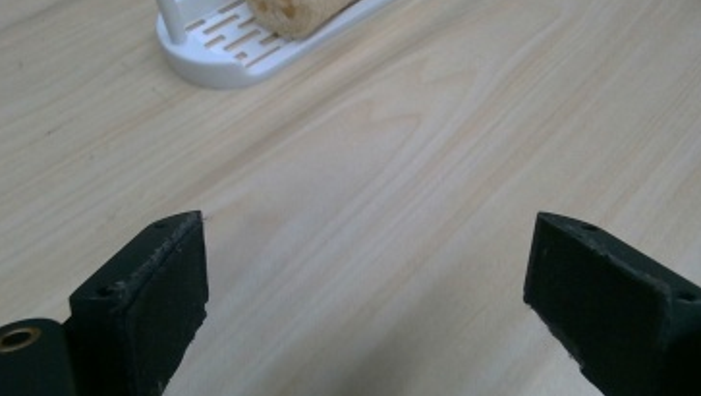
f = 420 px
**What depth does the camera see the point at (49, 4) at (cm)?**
22.8

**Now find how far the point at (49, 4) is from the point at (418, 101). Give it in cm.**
21.2

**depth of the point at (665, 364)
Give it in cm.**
6.7

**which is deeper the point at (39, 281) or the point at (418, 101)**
point at (418, 101)

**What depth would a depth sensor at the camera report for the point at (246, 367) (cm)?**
13.5

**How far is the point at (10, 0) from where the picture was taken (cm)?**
22.8

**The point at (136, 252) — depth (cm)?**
7.5

